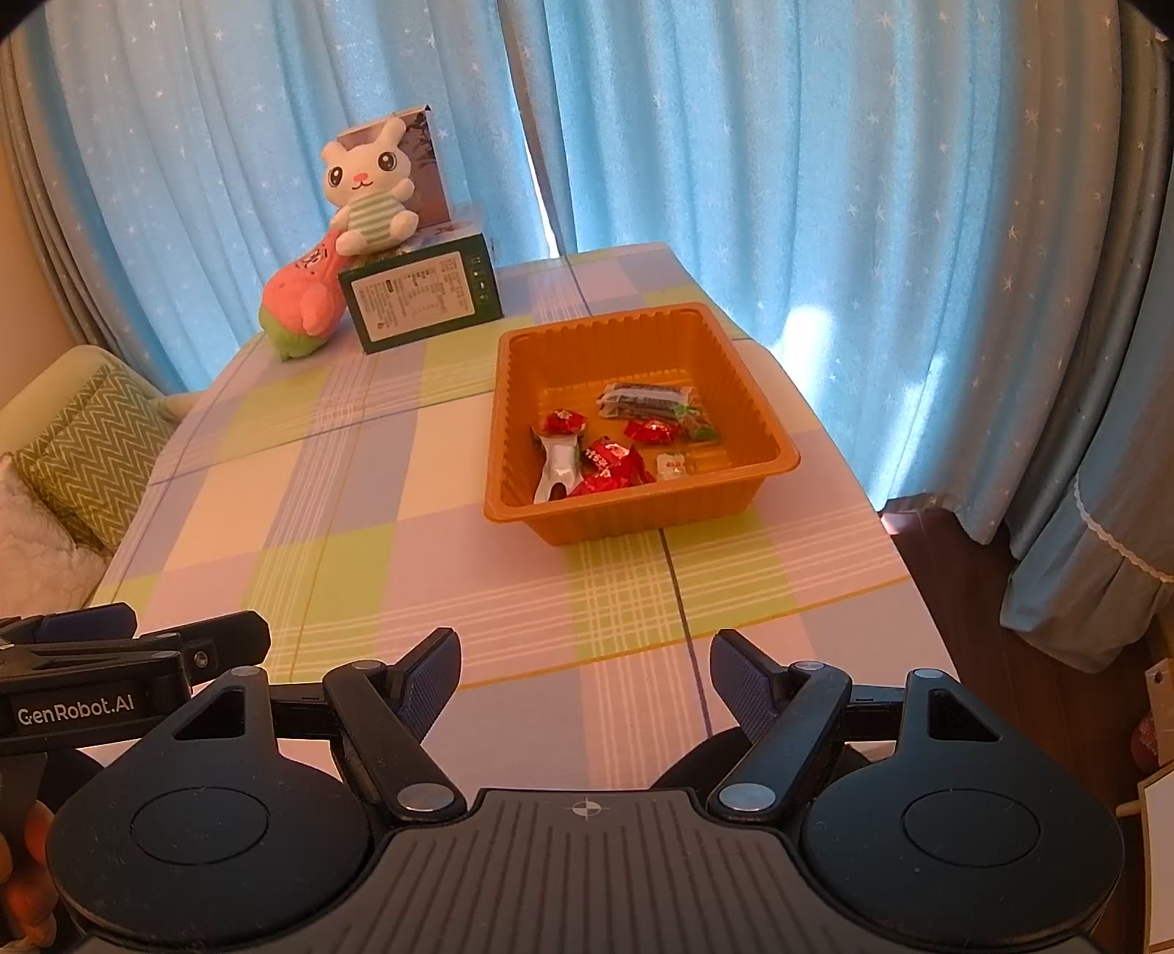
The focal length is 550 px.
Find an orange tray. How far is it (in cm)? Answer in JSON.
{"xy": [548, 365], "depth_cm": 55.1}
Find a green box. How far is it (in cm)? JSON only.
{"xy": [430, 286], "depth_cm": 66.4}
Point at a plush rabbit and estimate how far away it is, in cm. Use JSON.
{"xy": [365, 180], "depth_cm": 57.9}
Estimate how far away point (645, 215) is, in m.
0.882
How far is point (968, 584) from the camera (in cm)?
113.4
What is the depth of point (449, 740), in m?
0.315
